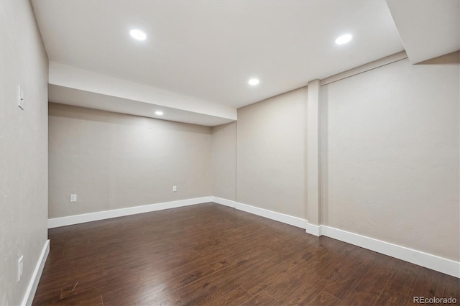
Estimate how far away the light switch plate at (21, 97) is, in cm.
134.7
